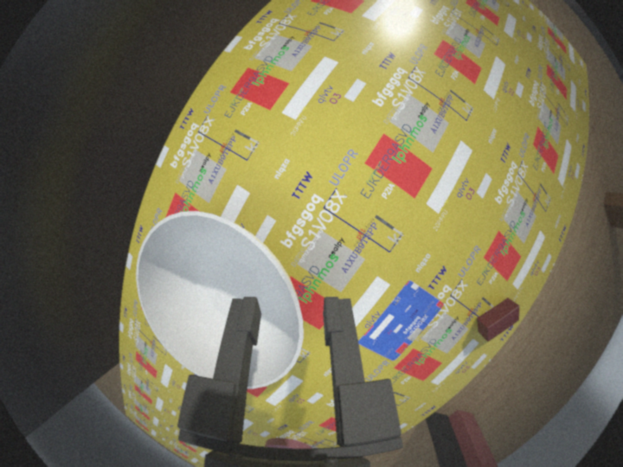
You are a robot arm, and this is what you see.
Length of the straight line joining the card near (401, 322) and the bowl near (203, 287) (inches)? Tell me briefly. About 8.4 inches apart.
Tell me which of the surface at (99, 219) and the block near (497, 319) is more distant from the lens. Answer in a sentence. That's the surface at (99, 219).
Between the block near (497, 319) and the surface at (125, 107), how far is it (inches)? Tell me briefly. Best guess: 23.7 inches.
Find the distance between the card near (401, 322) and the camera. (Unit: inches) Tell me briefly. Roughly 7.8 inches.
what is distance of the bowl near (203, 287) to the camera
(Unit: inches) Answer in a sentence. I'd say 8.5 inches.
